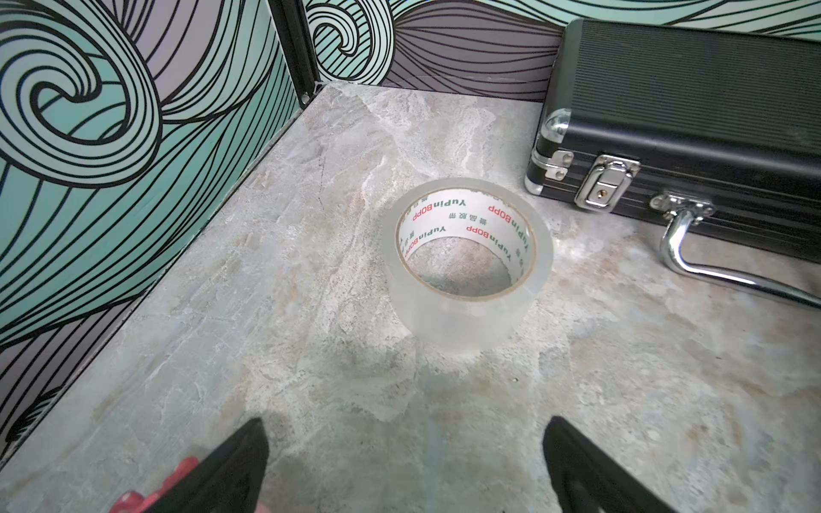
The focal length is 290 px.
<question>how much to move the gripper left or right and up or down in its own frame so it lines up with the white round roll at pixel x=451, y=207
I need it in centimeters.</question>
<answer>Shift 3.5 centimeters to the right and 3.1 centimeters up.</answer>
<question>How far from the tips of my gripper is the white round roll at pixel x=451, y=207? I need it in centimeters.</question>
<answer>14.2 centimeters, roughly.</answer>
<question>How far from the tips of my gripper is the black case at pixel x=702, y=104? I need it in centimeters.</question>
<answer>27.9 centimeters, roughly.</answer>
